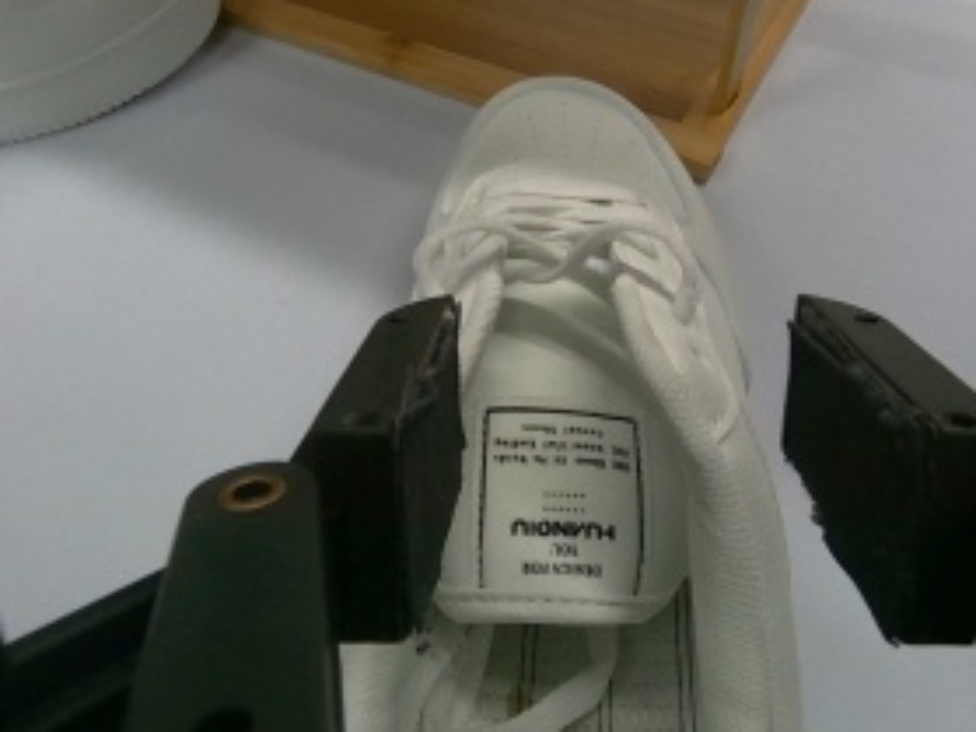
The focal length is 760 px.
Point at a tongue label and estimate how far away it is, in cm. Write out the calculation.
Location: (561, 457)
Edge pixels: (561, 411), (561, 593)
Size in pixels = 593 - 411 = 182 px
Real size ≈ 3.9 cm
Distance from the camera = focal length · real size / size in pixels = 760 · 3.9 / 182 = 16.3 cm
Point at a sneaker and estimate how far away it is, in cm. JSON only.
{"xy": [1, 26], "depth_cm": 30.8}
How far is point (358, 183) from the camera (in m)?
0.322
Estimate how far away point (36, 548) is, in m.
0.229
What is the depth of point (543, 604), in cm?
15.7
